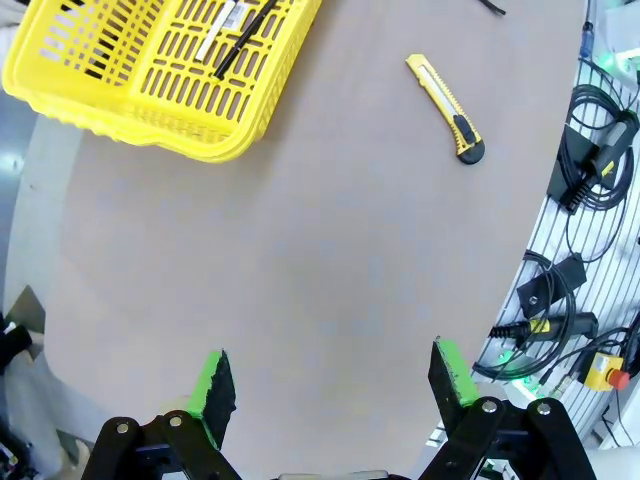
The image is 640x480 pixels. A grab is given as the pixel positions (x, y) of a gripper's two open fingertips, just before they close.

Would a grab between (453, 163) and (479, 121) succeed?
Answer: Yes

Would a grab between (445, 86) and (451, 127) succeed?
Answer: No

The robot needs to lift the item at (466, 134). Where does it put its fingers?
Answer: [[430, 114], [465, 99]]

